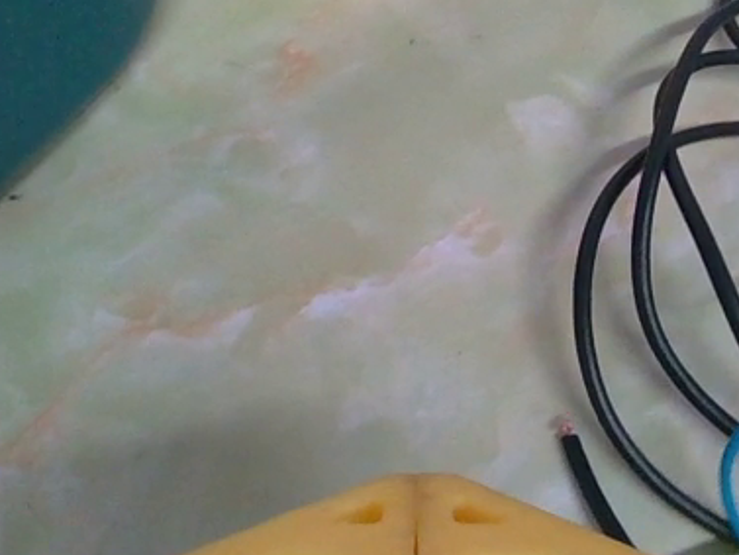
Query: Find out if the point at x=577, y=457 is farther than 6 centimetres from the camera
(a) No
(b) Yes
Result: (b)
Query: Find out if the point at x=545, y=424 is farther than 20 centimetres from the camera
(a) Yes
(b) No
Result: (b)
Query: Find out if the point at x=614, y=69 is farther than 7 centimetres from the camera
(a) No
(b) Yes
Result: (b)
